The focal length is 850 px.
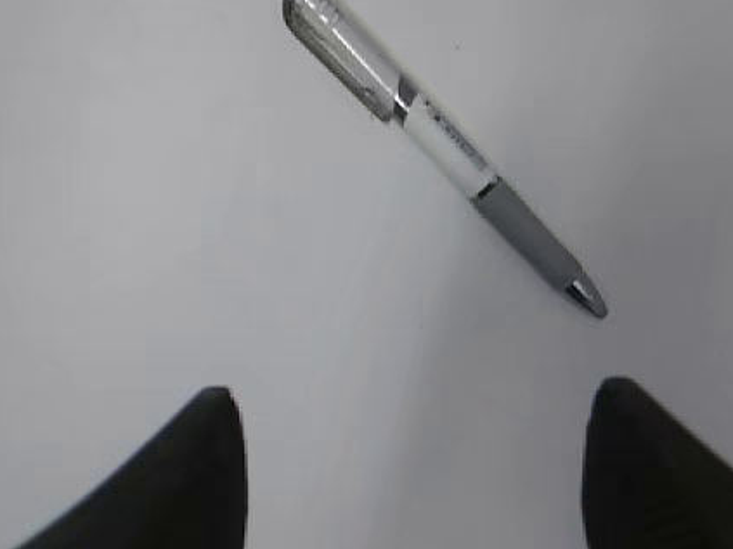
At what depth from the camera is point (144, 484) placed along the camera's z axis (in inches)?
3.62

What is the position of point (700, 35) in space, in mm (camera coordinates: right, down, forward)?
(99, -71, 246)

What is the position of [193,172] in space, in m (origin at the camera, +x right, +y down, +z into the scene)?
(-0.051, -0.030, 0.256)

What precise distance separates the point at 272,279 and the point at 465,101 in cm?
7.9

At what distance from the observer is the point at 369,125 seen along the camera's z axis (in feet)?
0.829

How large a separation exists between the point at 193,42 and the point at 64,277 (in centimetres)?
8.0

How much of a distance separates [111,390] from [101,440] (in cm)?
1.7

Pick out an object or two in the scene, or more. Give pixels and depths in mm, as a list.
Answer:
- pen (434, 130): 245 mm

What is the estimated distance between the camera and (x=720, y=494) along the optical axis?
0.085 m

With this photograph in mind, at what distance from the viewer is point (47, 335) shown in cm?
26.5

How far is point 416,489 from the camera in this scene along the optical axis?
0.272 meters

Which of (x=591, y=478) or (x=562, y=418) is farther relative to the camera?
(x=562, y=418)

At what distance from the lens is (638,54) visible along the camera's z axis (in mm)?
248

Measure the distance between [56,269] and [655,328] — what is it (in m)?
0.183

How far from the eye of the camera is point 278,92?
25.2 centimetres

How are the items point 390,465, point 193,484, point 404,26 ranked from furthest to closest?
point 390,465
point 404,26
point 193,484

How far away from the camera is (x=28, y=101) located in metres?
0.254

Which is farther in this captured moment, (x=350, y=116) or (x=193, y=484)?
(x=350, y=116)
